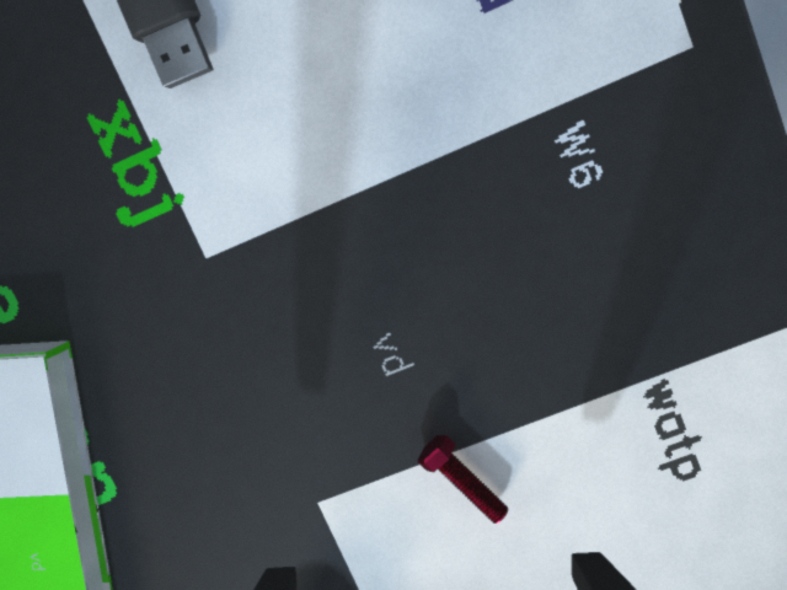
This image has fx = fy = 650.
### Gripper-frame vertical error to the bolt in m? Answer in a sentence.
In the end effector frame, the vertical misalignment between the approach axis and the bolt is 0.016 m up.

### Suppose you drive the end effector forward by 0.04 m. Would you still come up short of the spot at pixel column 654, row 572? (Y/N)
N

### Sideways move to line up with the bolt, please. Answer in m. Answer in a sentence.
Centering the tool tip on the bolt calls for a sideways translation of 0.008 m right.

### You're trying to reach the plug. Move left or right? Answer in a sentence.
Aligning the TCP with the plug requires a shift to the left.

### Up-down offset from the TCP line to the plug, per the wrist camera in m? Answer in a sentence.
In the eye-in-hand camera, the up/down gap between the gripper's aim and the plug is 0.125 m up.

